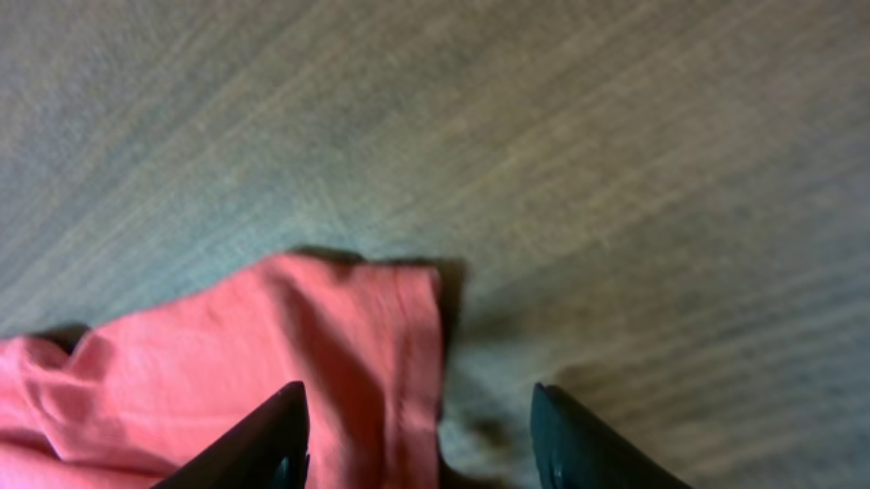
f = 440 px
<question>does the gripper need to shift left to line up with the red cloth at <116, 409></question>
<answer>yes</answer>
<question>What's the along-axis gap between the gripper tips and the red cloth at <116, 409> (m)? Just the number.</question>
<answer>0.048</answer>
